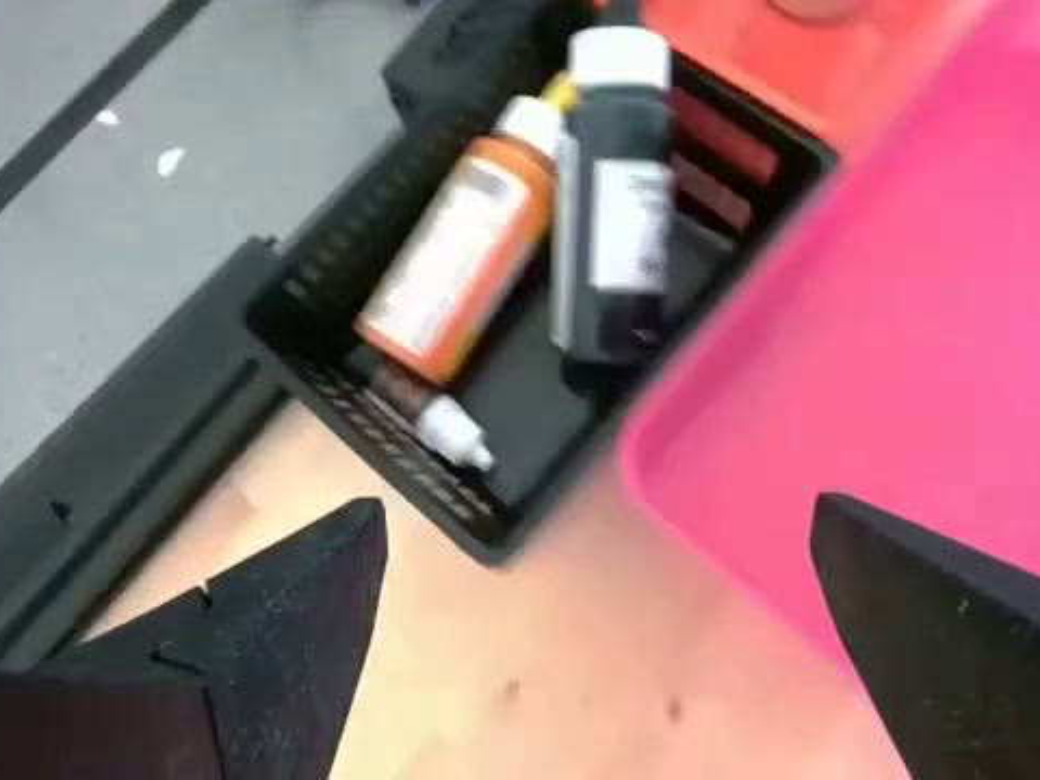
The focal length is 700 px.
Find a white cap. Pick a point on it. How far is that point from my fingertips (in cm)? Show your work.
Where the fingertips would meet: at (595, 520), depth ≈ 11.0 cm
White cap: at (618, 55), depth ≈ 20.0 cm
Forward = object depth − fingertip depth = 20.0 − 11.0 = 9.0 cm
Right of the fingertips ≈ 1.5 cm
Down from the fingertips ≈ -11.7 cm
Distance = √(forward² + right² + down²) = √(9.0² + 1.5² + (-11.7)²) = 14.8 cm
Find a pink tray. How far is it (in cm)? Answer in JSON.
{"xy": [950, 367], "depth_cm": 23.6}
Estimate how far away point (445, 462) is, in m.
0.231
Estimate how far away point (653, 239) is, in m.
0.207
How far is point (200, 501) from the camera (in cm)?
24.6
